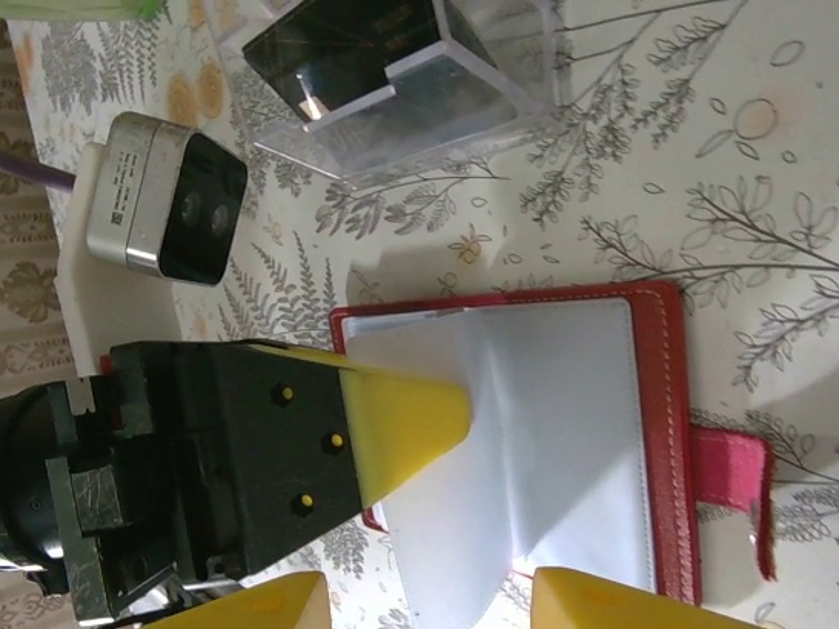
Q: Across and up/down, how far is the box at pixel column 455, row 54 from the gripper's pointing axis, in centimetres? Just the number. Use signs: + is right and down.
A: [0.7, -7.9]
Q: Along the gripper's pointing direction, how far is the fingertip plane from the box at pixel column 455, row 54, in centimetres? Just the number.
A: 9.2
